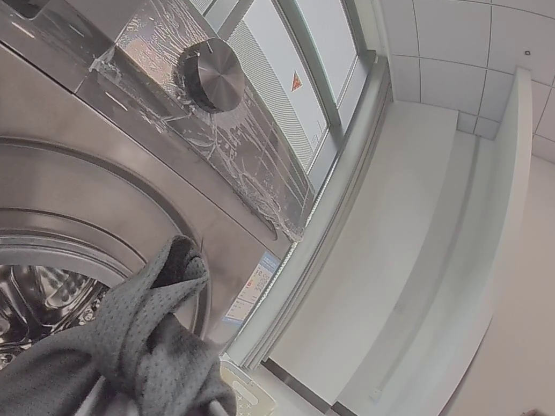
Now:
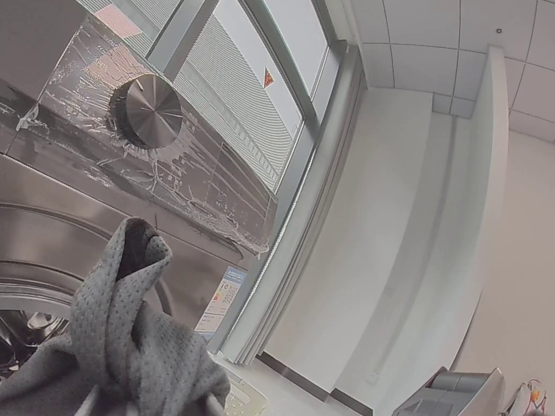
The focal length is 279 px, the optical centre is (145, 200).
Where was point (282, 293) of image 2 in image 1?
[293, 300]
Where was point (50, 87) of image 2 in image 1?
[127, 33]
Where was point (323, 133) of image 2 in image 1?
[347, 142]
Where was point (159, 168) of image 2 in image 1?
[218, 135]
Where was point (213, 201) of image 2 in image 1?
[261, 179]
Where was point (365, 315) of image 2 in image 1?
[374, 330]
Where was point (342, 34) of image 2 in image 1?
[372, 44]
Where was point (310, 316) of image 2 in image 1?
[319, 326]
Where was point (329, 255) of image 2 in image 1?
[343, 266]
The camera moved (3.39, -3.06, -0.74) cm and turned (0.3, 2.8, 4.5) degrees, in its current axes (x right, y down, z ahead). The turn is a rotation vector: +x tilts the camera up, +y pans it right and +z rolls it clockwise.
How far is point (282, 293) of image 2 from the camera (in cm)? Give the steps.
In image 1: (293, 300)
Lens distortion: too large to triangulate
Depth by eye: about 195.7 cm
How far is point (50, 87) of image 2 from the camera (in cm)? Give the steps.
In image 1: (127, 33)
Lens distortion: too large to triangulate
Depth by eye: about 16.8 cm
